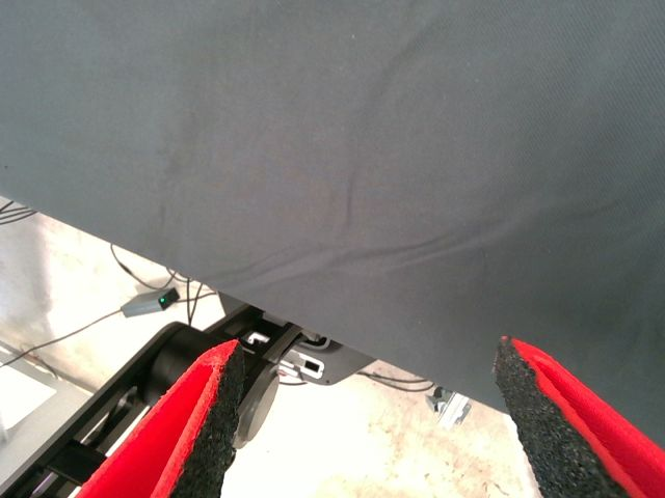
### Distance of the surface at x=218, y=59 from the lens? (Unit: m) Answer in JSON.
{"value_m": 0.206}

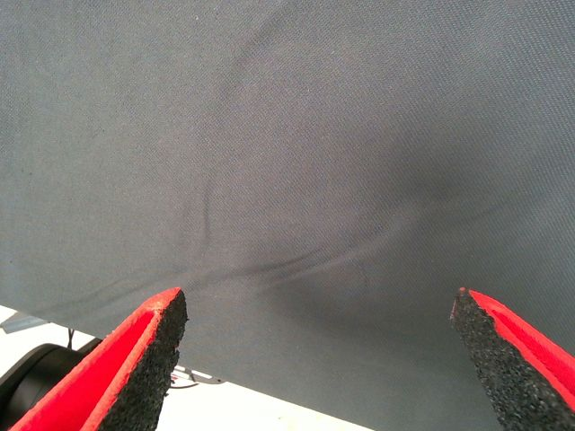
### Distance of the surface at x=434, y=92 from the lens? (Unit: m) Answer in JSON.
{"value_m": 0.128}

